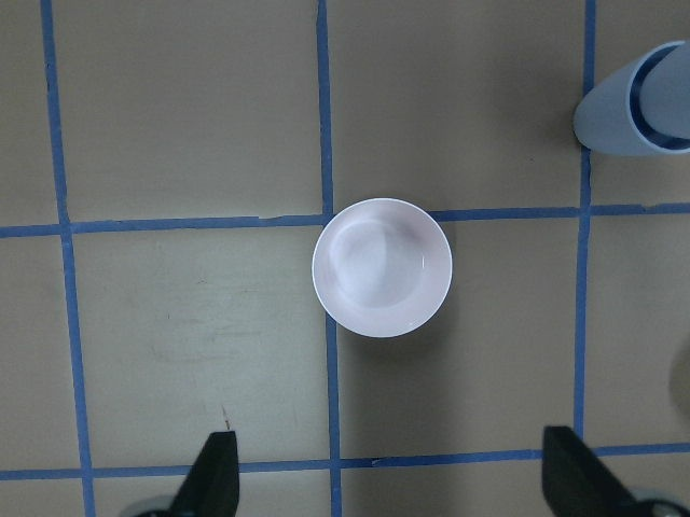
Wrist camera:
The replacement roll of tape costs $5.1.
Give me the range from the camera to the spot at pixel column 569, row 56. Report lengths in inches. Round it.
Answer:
Roughly 18 inches
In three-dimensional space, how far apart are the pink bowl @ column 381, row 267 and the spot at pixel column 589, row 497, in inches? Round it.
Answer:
Roughly 14 inches
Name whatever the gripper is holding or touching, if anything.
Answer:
Nothing
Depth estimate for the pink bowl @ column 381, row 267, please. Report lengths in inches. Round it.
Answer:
Roughly 18 inches
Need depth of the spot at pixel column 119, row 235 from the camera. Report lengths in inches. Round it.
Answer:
Roughly 18 inches
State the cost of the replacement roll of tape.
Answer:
$5.1
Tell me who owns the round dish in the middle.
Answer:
I can't tell who owns the dish from a photo.
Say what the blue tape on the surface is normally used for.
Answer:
Tape like this is normally used for marking out areas or masking surfaces.
